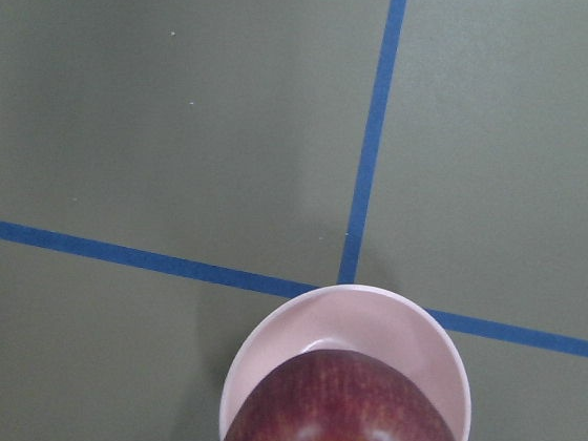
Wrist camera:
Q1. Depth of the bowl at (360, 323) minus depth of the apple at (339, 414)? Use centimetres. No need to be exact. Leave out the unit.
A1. 11

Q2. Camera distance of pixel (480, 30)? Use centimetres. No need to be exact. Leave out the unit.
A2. 30

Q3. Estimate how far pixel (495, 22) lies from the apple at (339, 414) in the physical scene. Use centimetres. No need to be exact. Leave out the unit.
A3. 26

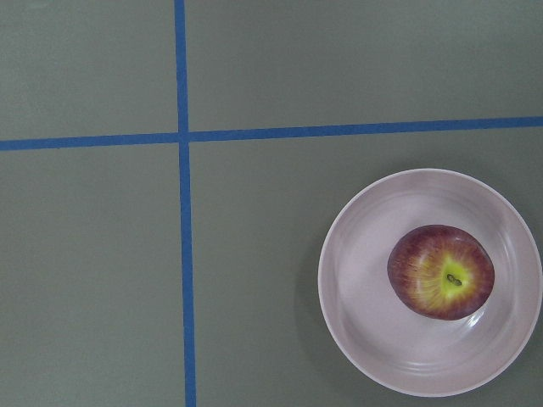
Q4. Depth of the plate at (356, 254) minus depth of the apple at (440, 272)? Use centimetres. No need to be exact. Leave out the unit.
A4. 7

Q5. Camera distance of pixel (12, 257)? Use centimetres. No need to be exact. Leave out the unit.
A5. 38

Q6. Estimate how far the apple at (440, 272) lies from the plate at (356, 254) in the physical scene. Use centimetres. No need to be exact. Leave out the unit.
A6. 8

